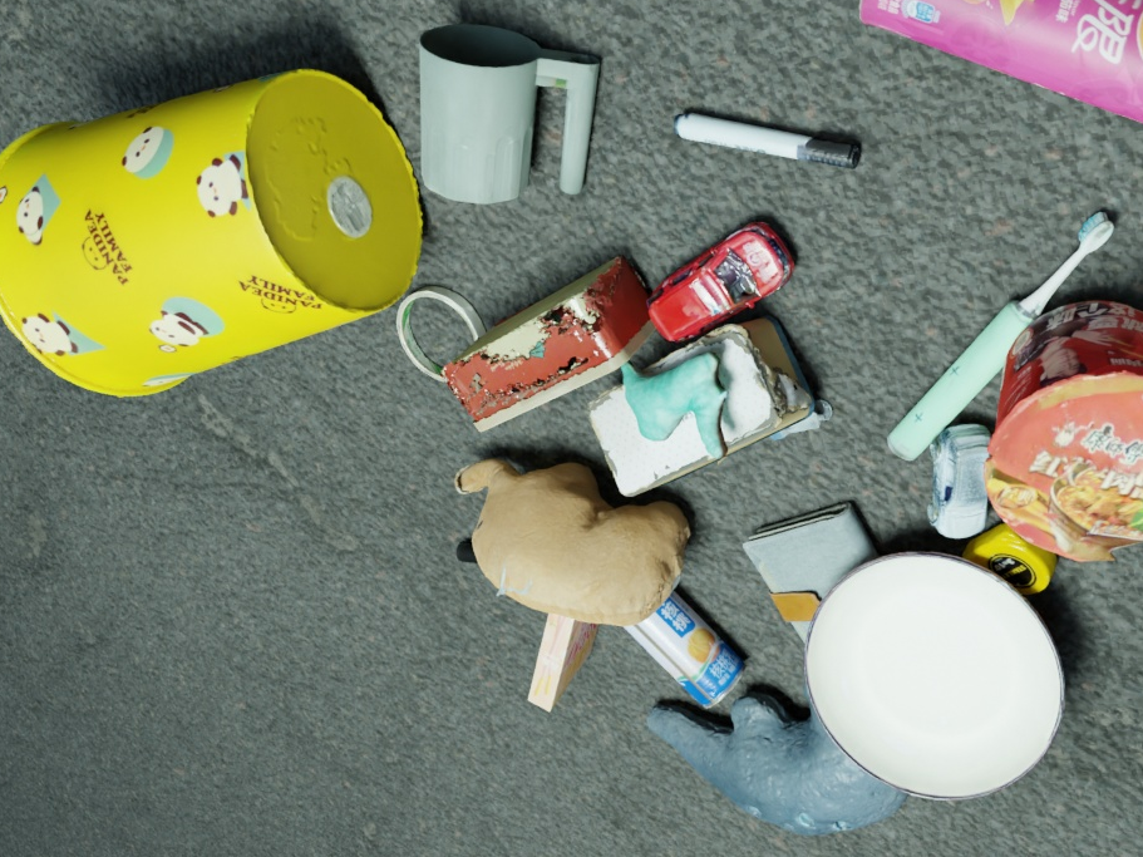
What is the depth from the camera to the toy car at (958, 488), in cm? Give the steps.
Opposite edges: (960, 424), (958, 539)
Real span across the line of sight ≈ 8.2 cm
Apparent span = √((960 - 958)² + (539 - 424)²) = 115 px
Focal length ≈ 1150 px
Distance from the camera = focal length × real span / apparent span = 1150 × 8.2 / 115 = 82.0 cm
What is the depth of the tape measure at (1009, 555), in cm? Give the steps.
Opposite edges: (971, 538), (1048, 585)
Real span across the line of sight ≈ 6.5 cm
Apparent span = √((1048 - 971)² + (585 - 538)²) = 90 px
Distance from the camera = focal length × real span / apparent span = 1150 × 6.5 / 90 = 83.1 cm
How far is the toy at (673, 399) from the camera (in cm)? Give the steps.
Opposite edges: (711, 353), (711, 459)
Real span across the line of sight ≈ 7.5 cm
Apparent span = 459 - 353 = 106 px
Distance from the camera = focal length × real span / apparent span = 1150 × 7.5 / 106 = 81.4 cm
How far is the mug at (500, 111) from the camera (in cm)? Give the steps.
Opposite edges: (419, 113), (593, 113)
Real span across the line of sight ≈ 12.4 cm
Apparent span = 593 - 419 = 174 px
Distance from the camera = focal length × real span / apparent span = 1150 × 12.4 / 174 = 82.0 cm
